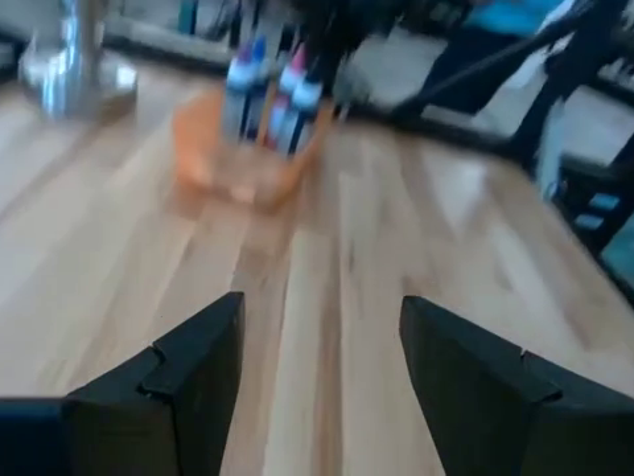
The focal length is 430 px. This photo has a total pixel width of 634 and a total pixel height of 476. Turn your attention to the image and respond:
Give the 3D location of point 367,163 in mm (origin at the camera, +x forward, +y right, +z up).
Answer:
(577, 67, 99)

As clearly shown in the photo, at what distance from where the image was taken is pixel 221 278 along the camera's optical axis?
332mm

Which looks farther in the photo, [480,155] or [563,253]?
[480,155]

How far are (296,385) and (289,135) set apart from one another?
0.233 meters

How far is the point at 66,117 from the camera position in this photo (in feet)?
1.545

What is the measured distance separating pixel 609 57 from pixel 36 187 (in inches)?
30.96

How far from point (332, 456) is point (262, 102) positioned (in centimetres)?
31.6

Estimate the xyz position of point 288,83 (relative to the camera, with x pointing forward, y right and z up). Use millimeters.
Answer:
(401, -27, 144)

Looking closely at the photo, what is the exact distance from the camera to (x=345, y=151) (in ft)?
1.938

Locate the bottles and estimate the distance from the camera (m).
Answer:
(243, 77), 0.395 m

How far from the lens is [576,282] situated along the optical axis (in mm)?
467

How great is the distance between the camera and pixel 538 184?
2.340ft

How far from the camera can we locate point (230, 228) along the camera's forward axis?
1.264 feet

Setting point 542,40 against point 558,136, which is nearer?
point 542,40

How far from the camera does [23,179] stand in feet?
1.190

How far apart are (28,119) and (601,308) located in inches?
24.75

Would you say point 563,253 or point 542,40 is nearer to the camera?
point 563,253

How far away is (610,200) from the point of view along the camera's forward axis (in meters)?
0.817
